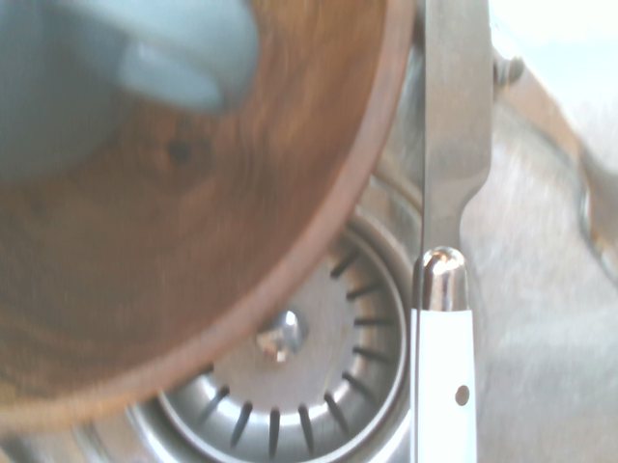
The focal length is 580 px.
### I need to know which is nearer the camera, the knife at x=446, y=290 or the slotted drain at x=291, y=387.
the knife

